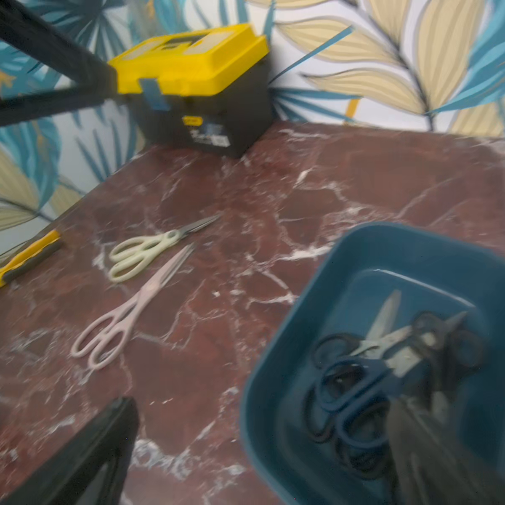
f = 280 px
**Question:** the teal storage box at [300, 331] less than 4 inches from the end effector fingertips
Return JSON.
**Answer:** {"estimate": false}

